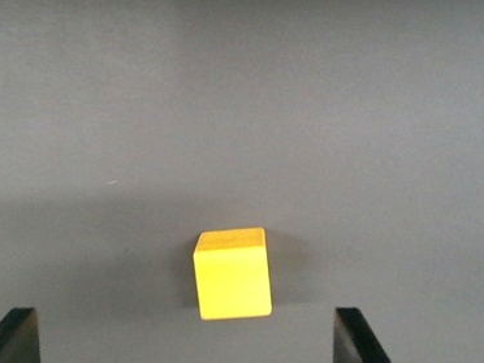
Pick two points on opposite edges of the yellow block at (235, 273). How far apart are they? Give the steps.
True size ≈ 4.9 cm
Endpoints: (195, 277), (266, 270)
Size in pixels = √((266 − 195)² + (277 − 270)²) = 71 px
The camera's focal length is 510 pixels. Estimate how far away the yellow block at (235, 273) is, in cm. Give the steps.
Distance from the camera = focal length × true size / size in pixels = 510 × 4.9 / 71 = 35.2 cm
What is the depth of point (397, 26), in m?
0.37
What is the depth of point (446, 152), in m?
0.38
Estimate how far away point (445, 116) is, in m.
0.37
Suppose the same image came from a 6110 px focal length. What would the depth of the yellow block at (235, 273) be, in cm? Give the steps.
Distance from the camera = focal length × true size / size in pixels = 6110 × 4.9 / 71 = 421.7 cm
